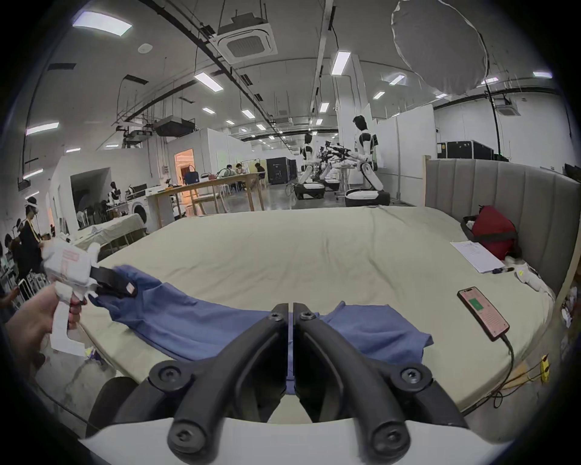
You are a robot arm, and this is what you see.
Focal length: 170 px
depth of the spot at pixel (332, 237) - 659 millimeters
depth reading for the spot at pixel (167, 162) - 6190 millimeters
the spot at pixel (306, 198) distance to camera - 3981 millimeters
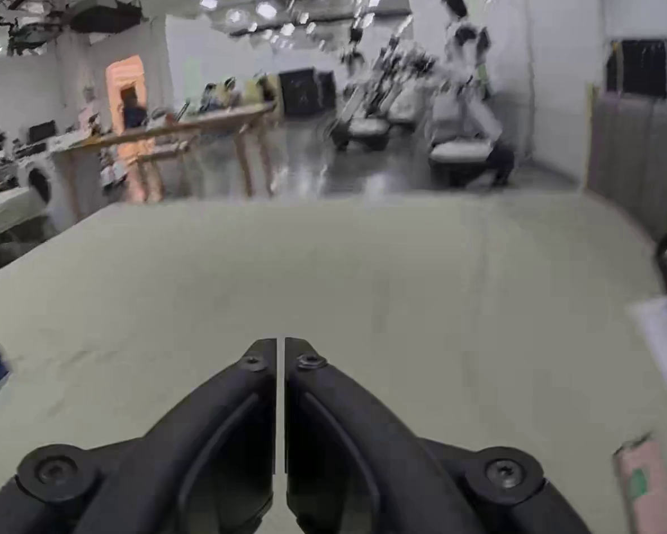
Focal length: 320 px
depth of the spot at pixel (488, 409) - 372 millimeters
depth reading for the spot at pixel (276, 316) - 566 millimeters
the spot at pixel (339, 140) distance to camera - 3597 millimeters
